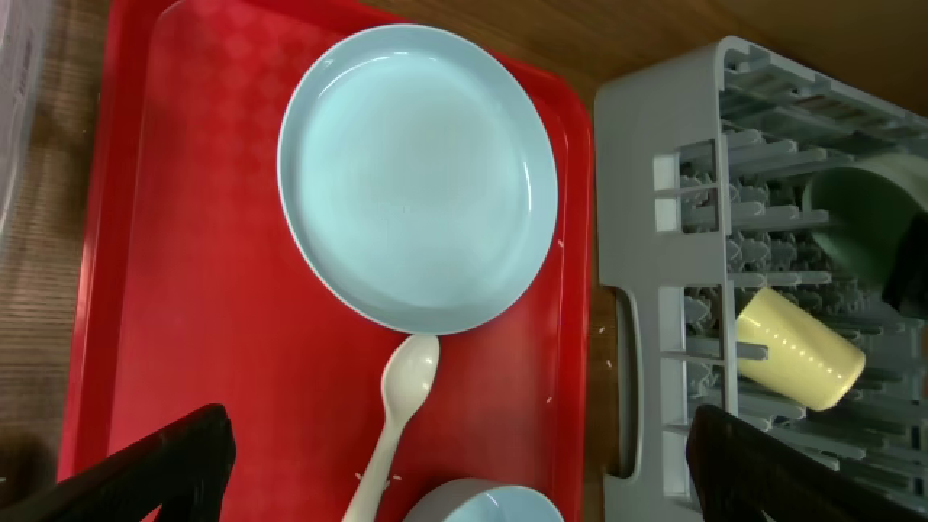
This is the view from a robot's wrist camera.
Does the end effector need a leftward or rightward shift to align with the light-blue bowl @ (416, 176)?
To line up with the light-blue bowl @ (416, 176), the gripper must shift left.
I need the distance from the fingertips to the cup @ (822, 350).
From the end effector fingertips to the cup @ (822, 350) it is 0.353m.
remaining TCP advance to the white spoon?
Depth-wise, along the approach, the white spoon lies in front of the fingers by 0.152m.
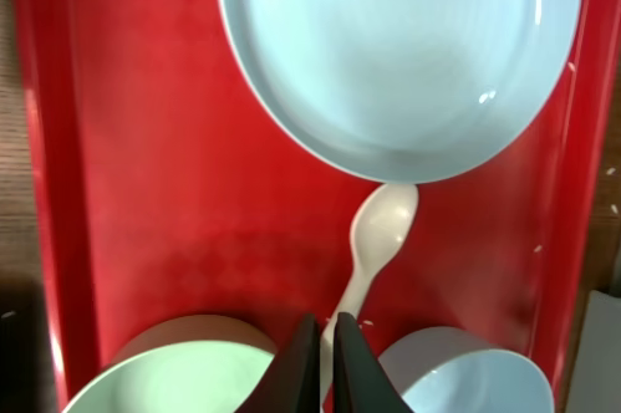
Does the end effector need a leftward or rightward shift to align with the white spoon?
To line up with the white spoon, the gripper must shift right.
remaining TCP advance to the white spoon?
Depth-wise, along the approach, the white spoon lies in front of the fingers by 0.118m.
